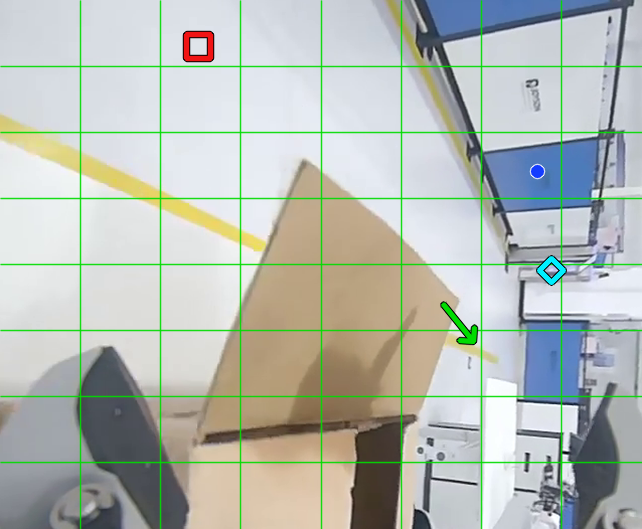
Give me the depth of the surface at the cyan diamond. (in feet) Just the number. 18.8
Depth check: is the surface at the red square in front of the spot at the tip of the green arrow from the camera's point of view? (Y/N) Y.
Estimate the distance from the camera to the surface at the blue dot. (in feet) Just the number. 13.6
